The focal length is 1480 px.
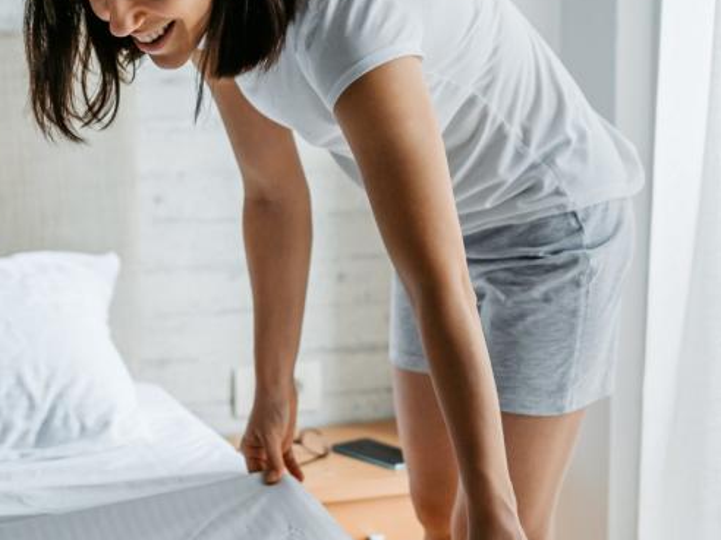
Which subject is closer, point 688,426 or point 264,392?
point 264,392

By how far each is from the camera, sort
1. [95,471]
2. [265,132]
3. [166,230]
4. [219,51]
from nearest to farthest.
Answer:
[219,51], [265,132], [95,471], [166,230]

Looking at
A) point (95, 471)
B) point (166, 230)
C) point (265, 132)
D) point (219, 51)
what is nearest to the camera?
point (219, 51)

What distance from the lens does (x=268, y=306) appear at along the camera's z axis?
1.85m

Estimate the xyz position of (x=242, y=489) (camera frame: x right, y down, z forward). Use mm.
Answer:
(-145, 270, 1836)

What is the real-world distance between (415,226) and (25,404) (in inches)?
46.0

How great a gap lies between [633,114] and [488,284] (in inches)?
33.2

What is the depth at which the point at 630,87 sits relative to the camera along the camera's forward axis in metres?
2.45

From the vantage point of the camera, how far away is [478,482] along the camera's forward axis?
4.24 ft

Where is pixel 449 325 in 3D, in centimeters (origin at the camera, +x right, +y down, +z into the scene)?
(8, 5, 131)

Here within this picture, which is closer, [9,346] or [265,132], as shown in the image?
[265,132]

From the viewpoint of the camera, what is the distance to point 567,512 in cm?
264

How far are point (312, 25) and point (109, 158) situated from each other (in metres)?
1.40

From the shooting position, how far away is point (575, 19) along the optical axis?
255cm

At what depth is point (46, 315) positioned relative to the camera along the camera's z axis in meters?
2.42

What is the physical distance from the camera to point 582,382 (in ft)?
5.61

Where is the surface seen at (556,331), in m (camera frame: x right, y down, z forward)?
(0.22, 0.07, 1.68)

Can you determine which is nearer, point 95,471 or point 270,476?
point 270,476

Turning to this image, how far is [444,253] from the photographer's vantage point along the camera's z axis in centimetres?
131

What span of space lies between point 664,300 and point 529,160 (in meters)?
0.71

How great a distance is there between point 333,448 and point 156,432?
51 centimetres

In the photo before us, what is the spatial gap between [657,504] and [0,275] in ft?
3.72

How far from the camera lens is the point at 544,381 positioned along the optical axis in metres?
1.68
